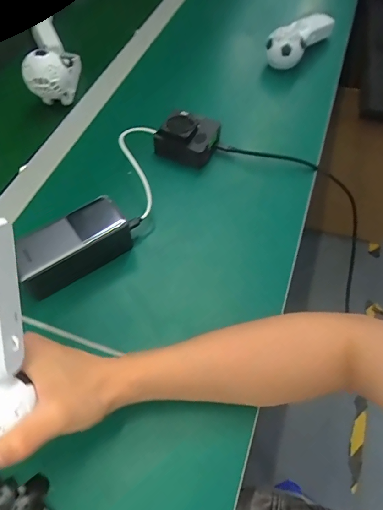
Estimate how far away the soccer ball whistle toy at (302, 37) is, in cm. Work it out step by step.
Opposite edges: (268, 65), (327, 14)
True span ≈ 14.9 cm
Span in pixels = √((327 - 268)² + (65 - 14)²) = 78 px
Focal length ≈ 370 px
Distance = focal length · true span / span in pixels = 370 · 14.9 / 78 = 70.7 cm
